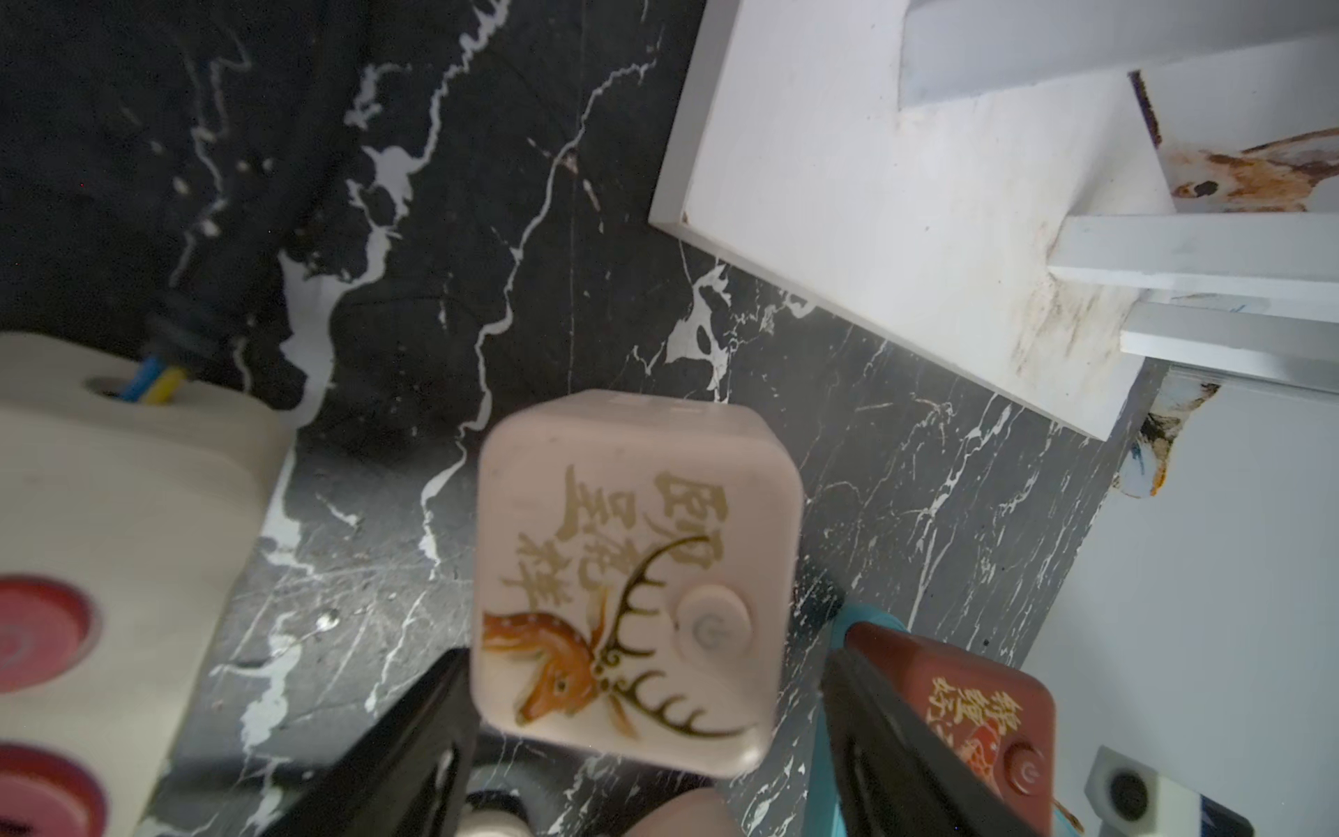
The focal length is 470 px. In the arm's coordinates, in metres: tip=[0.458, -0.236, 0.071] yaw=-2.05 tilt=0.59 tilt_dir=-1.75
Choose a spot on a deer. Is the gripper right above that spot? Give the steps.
Deer: pixel (565, 687)
Going straight down, the gripper lands at: (553, 537)
Offset right in the image ≈ -0.020 m (as if seen from straight overhead; perspective puts the point's pixel right of the landing spot)
Offset up in the image ≈ 0.015 m (as if seen from straight overhead; perspective puts the point's pixel below the landing spot)
Image right, in the arm's axes = (cos(yaw), sin(yaw)) = (cos(-2.05), sin(-2.05)) = (-0.461, -0.887)
Image up, in the arm's axes = (-sin(yaw), cos(yaw)) = (0.887, -0.461)
Move = offset right × image right + offset up × image up = -0.020 × (-0.461, -0.887) + 0.015 × (0.887, -0.461) = (0.023, 0.011) m
Target = tip + move = (0.458, -0.236) + (0.023, 0.011) = (0.481, -0.225) m
Distance to move = √(0.023² + 0.011²) = 0.025 m
Lined up (within 0.02 m)? 0.025 ≥ 0.02, so no
